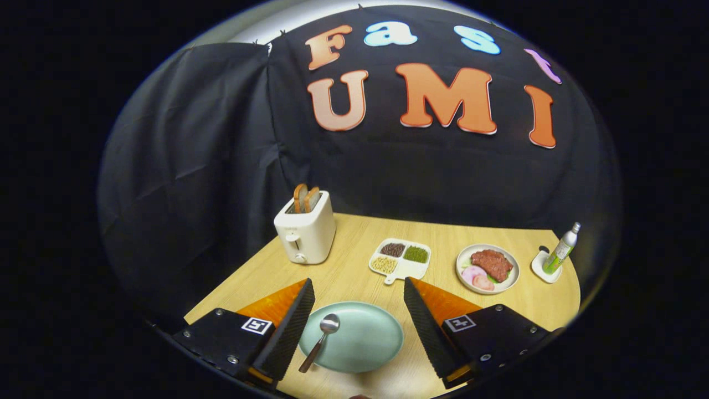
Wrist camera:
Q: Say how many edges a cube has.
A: A cube has twelve edges.
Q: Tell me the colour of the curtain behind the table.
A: The curtain is black.
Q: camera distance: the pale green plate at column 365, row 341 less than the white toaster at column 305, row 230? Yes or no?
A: Yes.
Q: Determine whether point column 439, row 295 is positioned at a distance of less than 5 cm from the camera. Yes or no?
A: No.
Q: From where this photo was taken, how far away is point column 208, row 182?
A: 61.0 cm.
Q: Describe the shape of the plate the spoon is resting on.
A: Oval.
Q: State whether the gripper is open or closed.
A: It is open.
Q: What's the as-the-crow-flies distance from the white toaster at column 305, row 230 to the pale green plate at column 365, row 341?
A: 34.4 cm.
